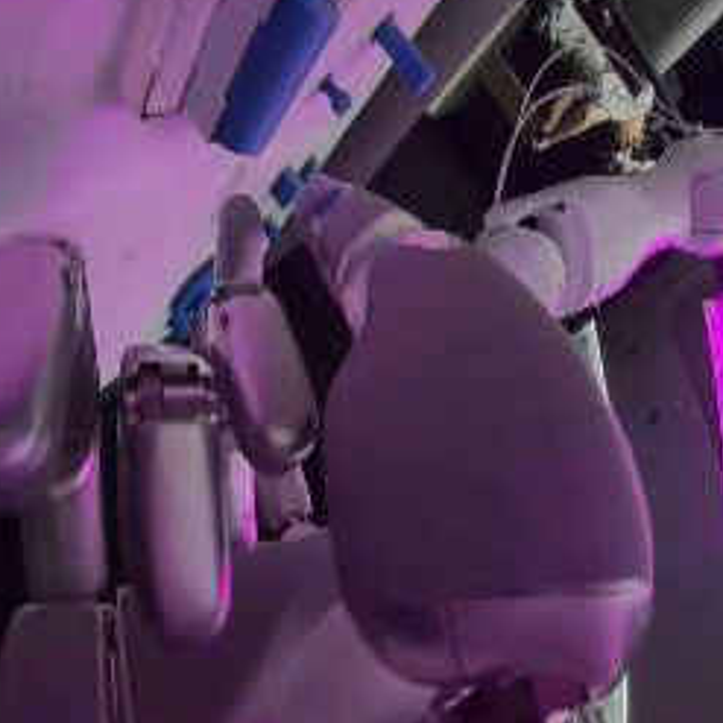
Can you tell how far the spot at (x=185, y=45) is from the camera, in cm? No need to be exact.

9

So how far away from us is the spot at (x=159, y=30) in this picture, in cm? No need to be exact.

9

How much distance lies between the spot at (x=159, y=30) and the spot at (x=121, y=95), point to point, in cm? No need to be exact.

3

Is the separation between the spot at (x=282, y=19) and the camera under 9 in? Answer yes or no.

yes

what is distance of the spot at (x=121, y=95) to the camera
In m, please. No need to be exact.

0.10

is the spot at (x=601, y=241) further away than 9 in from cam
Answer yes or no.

yes

